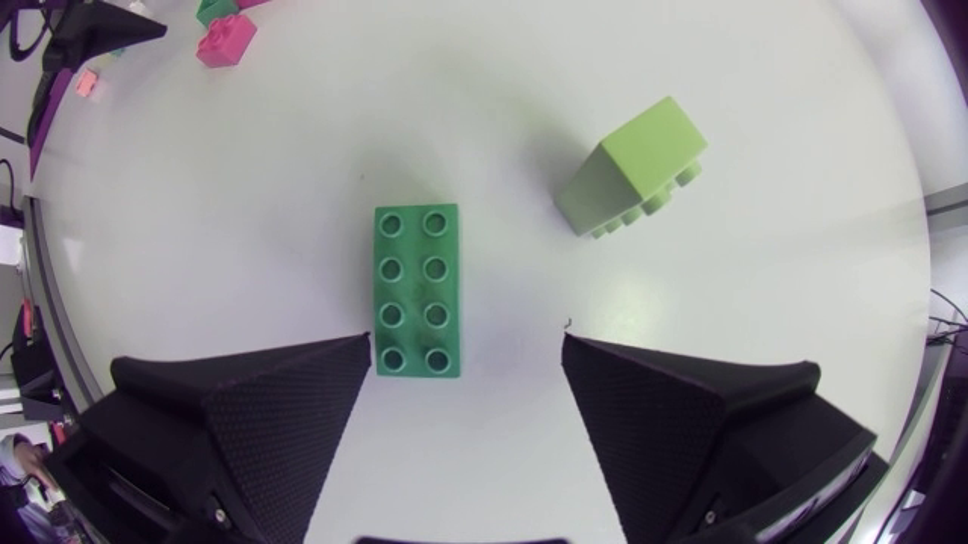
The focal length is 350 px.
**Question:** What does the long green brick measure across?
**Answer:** 3.1 centimetres

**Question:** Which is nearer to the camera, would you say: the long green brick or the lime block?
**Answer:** The lime block

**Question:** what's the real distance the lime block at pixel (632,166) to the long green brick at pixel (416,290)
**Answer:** 8.0 centimetres

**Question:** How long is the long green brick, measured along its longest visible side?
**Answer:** 6.1 centimetres

